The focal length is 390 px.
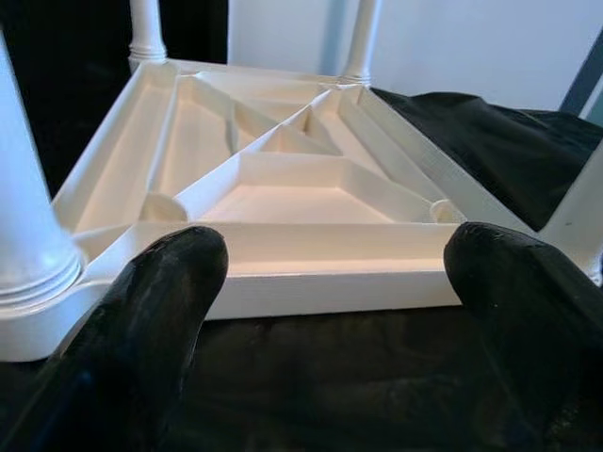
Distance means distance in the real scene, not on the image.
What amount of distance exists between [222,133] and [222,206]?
0.153 m

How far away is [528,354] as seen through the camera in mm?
70

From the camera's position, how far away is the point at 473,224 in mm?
94

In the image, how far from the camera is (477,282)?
88 millimetres

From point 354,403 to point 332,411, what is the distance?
0.013 m

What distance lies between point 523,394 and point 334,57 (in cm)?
76.4

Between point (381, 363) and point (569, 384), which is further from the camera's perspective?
point (381, 363)

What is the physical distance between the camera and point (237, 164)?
340 millimetres

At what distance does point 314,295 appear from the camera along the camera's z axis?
0.751 feet

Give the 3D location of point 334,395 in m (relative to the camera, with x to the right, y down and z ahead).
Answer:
(0.015, 0.085, 0.192)

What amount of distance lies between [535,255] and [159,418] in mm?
76

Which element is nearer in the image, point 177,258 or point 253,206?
point 177,258

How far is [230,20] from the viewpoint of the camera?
688 millimetres

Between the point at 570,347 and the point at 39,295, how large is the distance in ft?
0.614

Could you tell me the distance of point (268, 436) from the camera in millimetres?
170

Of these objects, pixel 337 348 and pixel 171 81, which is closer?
pixel 337 348

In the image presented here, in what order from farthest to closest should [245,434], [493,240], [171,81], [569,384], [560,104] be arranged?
1. [560,104]
2. [171,81]
3. [245,434]
4. [493,240]
5. [569,384]

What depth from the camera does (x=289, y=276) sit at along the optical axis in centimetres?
21.7

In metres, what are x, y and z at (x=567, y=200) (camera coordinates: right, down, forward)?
(0.174, -0.018, 0.254)

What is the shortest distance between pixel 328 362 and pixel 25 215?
0.517 feet

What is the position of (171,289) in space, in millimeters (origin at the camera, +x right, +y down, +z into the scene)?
(-25, 12, 72)

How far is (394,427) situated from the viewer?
182 millimetres

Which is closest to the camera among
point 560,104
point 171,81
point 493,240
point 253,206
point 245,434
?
point 493,240
